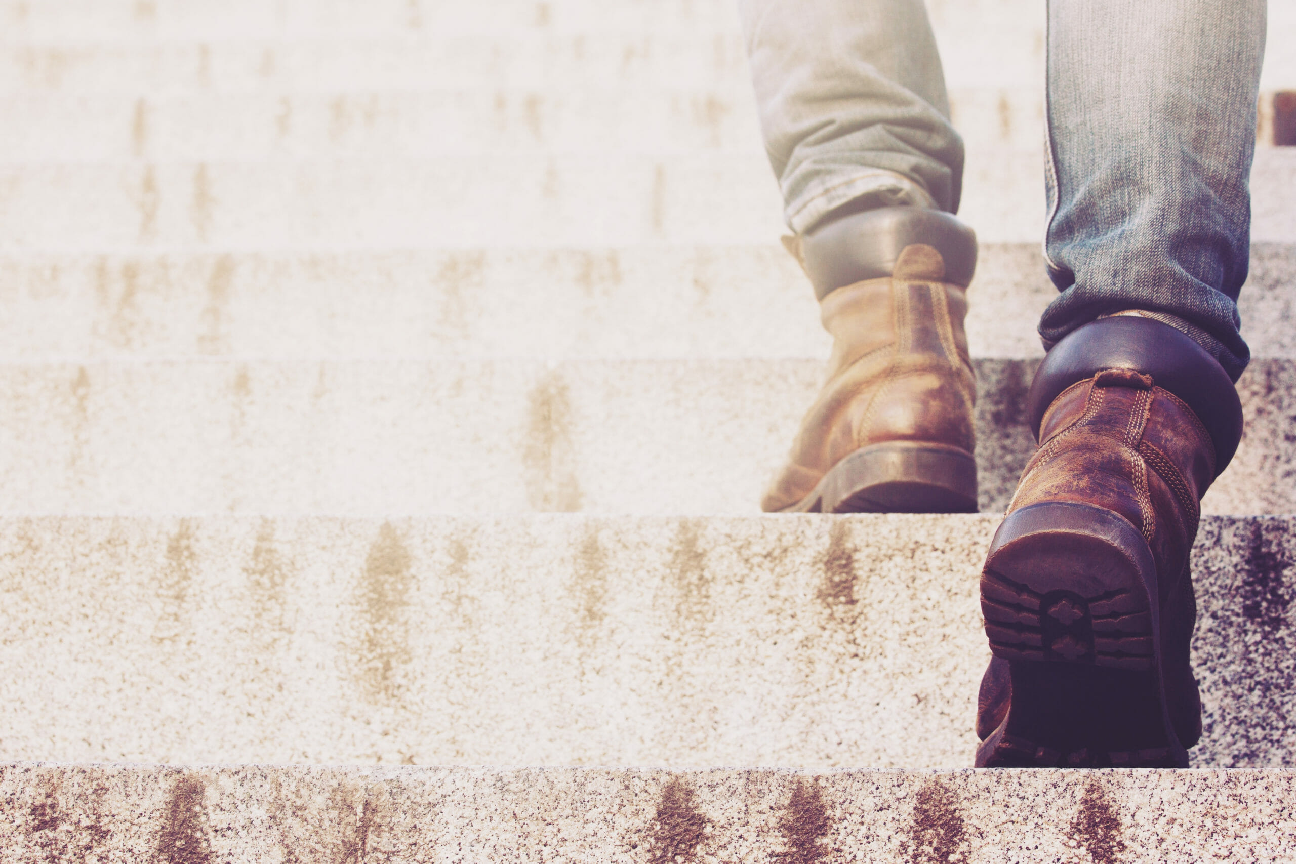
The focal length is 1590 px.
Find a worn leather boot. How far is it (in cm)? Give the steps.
Location: (1104, 553)
Edge pixels: (1065, 763), (1147, 320)
Size in the image = sqrt((1147 - 1065)^2 + (763 - 320)^2) = 451 px
Actual size ≈ 24.0 cm
Depth = focal length * actual size / size in the image = 1590 * 24.0 / 451 = 84.6 cm
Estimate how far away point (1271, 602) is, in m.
1.023
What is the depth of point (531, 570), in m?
1.038
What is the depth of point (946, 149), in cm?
117.5
